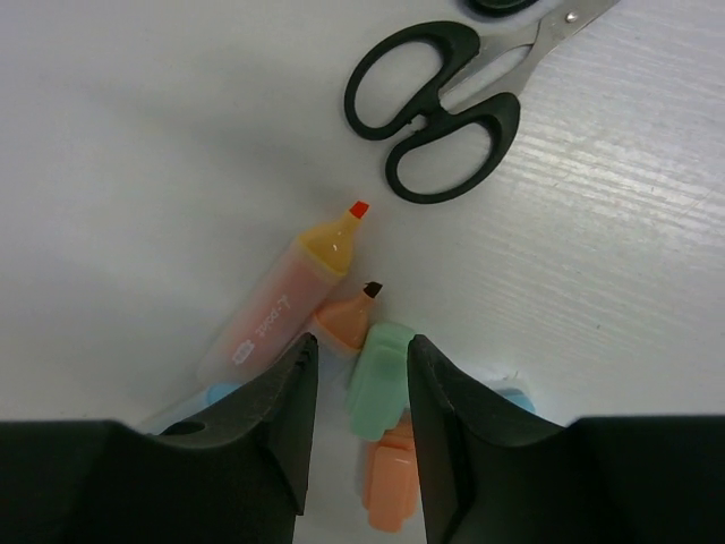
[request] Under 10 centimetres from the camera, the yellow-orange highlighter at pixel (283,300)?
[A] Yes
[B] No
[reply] [B] No
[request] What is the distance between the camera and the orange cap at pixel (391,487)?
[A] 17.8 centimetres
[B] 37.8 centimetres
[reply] [A] 17.8 centimetres
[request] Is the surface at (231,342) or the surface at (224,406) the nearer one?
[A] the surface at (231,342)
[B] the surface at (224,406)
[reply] [B] the surface at (224,406)
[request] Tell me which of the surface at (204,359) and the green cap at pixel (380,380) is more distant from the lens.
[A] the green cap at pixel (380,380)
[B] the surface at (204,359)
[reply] [B] the surface at (204,359)
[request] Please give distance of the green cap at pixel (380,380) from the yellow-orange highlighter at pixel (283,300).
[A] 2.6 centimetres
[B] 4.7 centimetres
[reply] [B] 4.7 centimetres
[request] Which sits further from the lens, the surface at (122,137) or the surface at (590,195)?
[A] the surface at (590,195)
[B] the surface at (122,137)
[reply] [B] the surface at (122,137)
